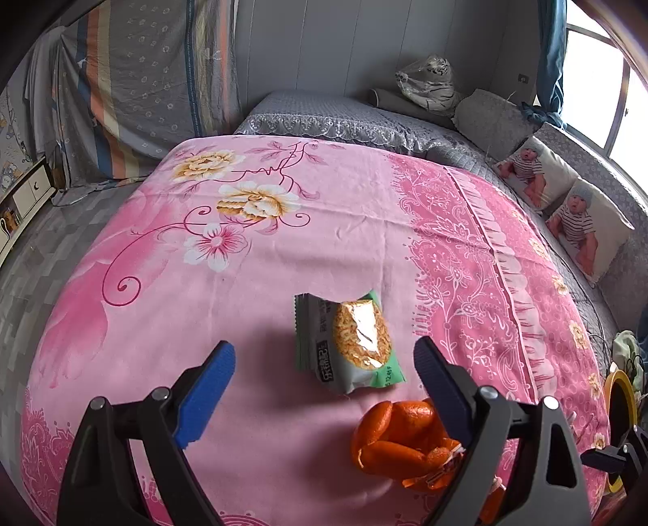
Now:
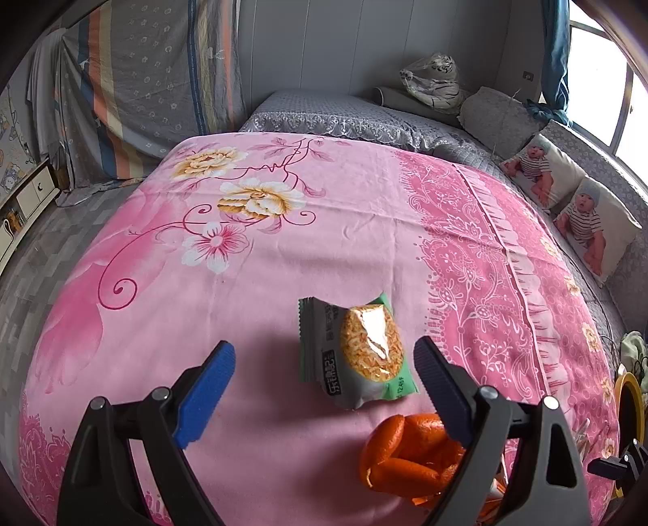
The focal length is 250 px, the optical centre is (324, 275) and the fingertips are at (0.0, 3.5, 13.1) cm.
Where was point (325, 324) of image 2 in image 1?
[319, 317]
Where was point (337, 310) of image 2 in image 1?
[330, 305]
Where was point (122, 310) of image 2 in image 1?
[126, 306]
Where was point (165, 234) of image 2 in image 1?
[166, 235]
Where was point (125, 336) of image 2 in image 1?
[130, 331]
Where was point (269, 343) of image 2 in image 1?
[267, 336]
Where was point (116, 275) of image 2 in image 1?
[120, 273]
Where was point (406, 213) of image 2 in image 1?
[397, 215]
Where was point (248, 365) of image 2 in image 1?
[247, 357]
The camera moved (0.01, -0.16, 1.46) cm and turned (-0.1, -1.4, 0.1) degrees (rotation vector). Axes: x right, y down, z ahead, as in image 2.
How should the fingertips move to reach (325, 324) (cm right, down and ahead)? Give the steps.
Same point in image 1: (319, 317)
Lens distortion: small
Corrected for the turn = (319, 317) rotated by (0.1, 1.4, -0.1) degrees = (325, 317)
Shift in y = 317 − 324 = -7 px, too small to triangulate
Depth by eye ≈ 14.2 cm
Right of the camera = (x − centre x) × depth / focal length = (325 − 324) × 14.2 / 250 = 0.1 cm
Down from the camera = (y − centre y) × depth / focal length = (324 − 275) × 14.2 / 250 = 2.8 cm
Offset = (right, down, depth) − fingertips = (0.1, 2.8, 14.2) − (0.0, 3.5, 13.1) = (0.1, -0.7, 1.1) cm
Between the fingers? maybe
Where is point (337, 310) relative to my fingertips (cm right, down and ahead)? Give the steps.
Same point in image 1: (330, 305)
Lens distortion: small
Corrected for the turn = (330, 305) rotated by (0.1, 1.4, -0.1) degrees = (336, 305)
Shift in y = 305 − 310 = -5 px, too small to triangulate
Depth by eye ≈ 14.0 cm
Right of the camera = (x − centre x) × depth / focal length = (337 − 324) × 14.0 / 250 = 0.7 cm
Down from the camera = (y − centre y) × depth / focal length = (310 − 275) × 14.0 / 250 = 2.0 cm
Offset = (right, down, depth) − fingertips = (0.7, 2.0, 14.0) − (0.0, 3.5, 13.1) = (0.7, -1.5, 0.9) cm
Between the fingers? maybe
